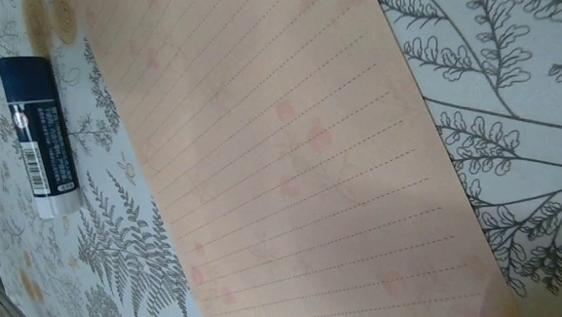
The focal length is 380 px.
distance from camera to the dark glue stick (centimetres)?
21.6 centimeters

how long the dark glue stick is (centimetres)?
9.6 centimeters

